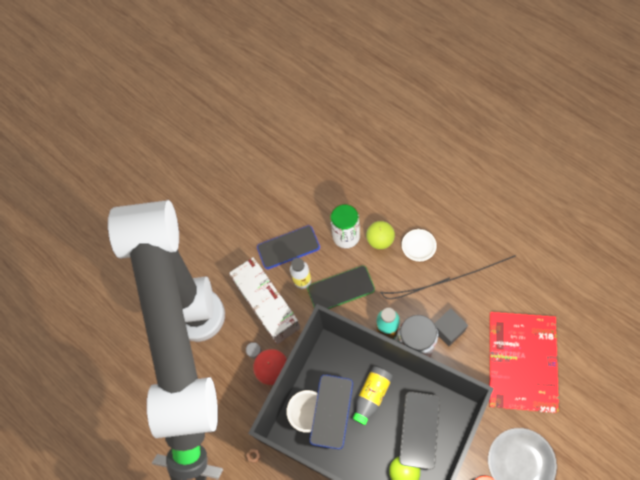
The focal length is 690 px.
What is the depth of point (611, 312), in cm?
158.6
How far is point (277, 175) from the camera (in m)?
1.781
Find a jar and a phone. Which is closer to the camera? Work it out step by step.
Jar: at (418, 334), depth ≈ 145.2 cm
Phone: at (288, 247), depth ≈ 169.4 cm
Depths: 145.2 < 169.4
Answer: jar
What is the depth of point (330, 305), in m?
1.630
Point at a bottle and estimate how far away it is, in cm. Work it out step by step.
Location: (372, 394)
Edges: (358, 421), (384, 370)
Apparent size = √((384 − 358)² + (421 − 370)²) = 57 px
Real size ≈ 12.5 cm
Distance = focal length × real size / apparent size = 690 × 12.5 / 57 = 151.3 cm
